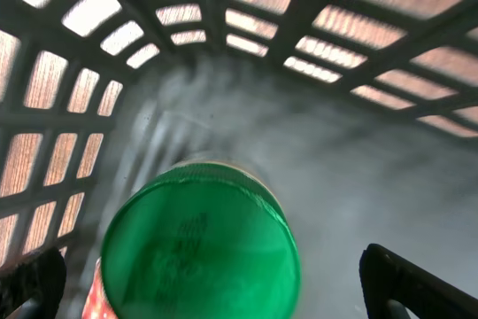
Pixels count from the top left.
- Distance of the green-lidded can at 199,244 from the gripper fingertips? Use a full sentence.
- The separation between the fingertips and the green-lidded can at 199,244 measures 9 mm.
